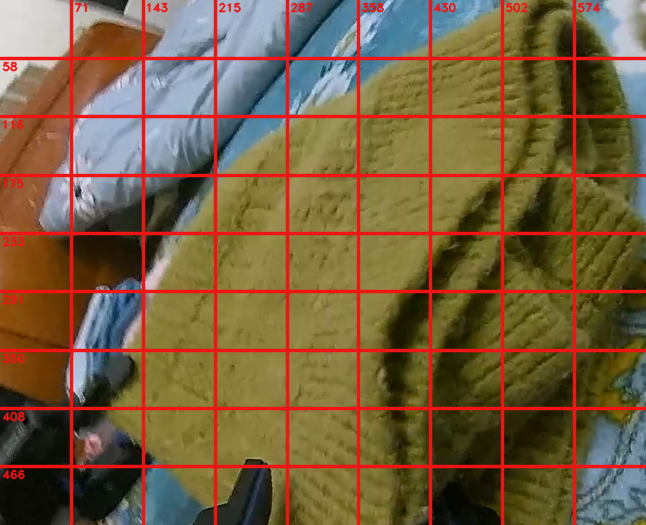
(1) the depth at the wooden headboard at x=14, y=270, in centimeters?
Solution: Somewhere near 91.8 centimeters.
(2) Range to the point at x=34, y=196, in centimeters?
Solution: That's 102.9 centimeters.
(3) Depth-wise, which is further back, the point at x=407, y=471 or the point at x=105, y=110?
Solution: The point at x=105, y=110 is further away.
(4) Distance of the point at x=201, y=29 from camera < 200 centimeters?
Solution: Yes
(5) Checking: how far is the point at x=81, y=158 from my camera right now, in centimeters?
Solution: Looks like 89.7 centimeters.
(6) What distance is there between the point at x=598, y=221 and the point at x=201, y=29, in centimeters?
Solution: It comes to 113.8 centimeters.
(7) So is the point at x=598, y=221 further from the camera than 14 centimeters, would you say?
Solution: No
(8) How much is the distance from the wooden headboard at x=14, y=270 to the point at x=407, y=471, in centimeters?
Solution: They're about 117.1 centimeters apart.
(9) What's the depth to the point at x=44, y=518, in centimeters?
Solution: 20.6 centimeters.
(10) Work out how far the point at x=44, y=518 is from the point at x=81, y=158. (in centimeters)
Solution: About 89.7 centimeters.
